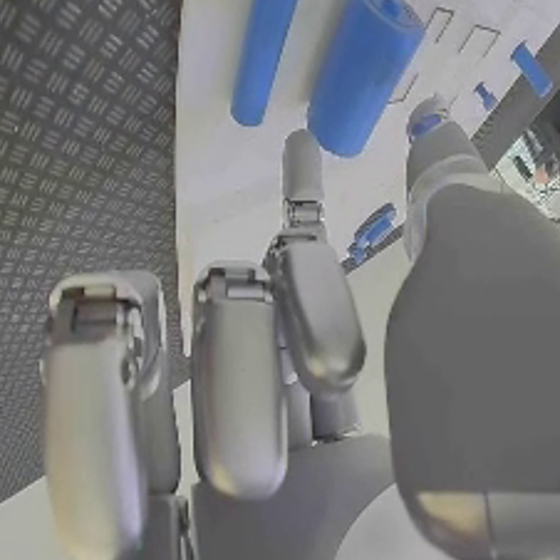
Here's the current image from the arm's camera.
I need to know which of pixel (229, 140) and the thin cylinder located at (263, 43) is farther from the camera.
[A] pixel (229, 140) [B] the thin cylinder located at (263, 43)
A
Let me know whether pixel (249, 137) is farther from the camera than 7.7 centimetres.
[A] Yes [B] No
A
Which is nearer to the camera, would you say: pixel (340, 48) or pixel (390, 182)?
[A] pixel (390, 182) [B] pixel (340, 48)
B
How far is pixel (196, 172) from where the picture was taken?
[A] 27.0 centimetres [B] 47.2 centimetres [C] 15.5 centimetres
C
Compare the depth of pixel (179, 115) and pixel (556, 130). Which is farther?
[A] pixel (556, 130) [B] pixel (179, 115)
A
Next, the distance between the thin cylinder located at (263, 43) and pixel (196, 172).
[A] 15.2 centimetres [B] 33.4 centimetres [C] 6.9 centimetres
C
